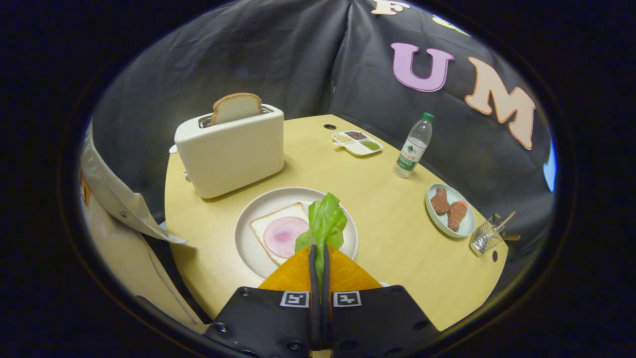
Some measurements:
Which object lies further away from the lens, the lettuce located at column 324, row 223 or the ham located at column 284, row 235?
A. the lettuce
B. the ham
B
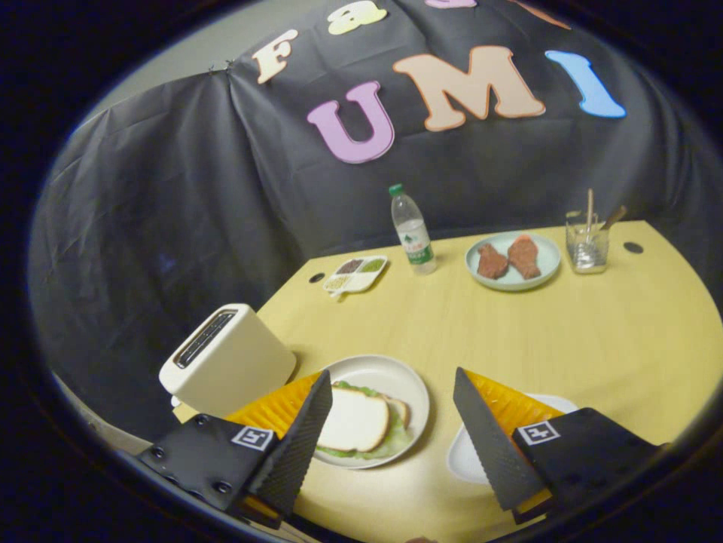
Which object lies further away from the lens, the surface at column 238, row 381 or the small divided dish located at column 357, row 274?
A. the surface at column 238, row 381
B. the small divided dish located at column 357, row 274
B
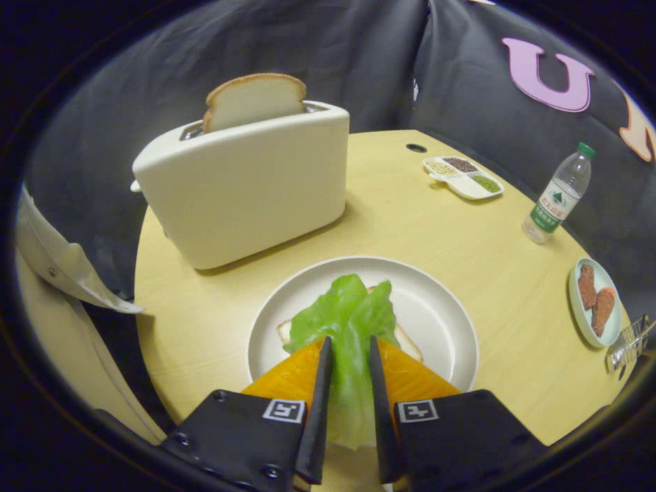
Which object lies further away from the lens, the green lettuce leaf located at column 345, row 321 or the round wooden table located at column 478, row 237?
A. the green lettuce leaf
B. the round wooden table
B
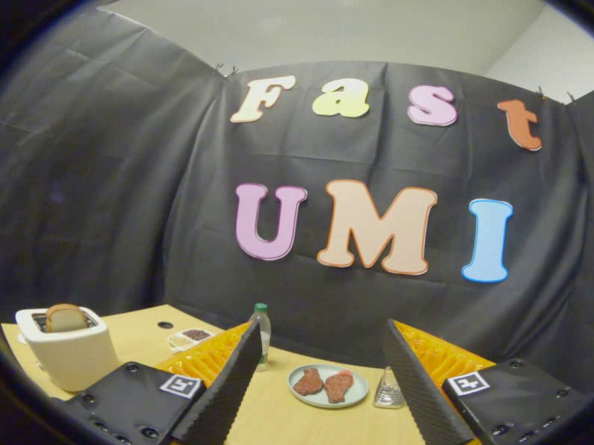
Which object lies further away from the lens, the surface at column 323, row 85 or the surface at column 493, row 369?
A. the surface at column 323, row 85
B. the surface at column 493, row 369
A
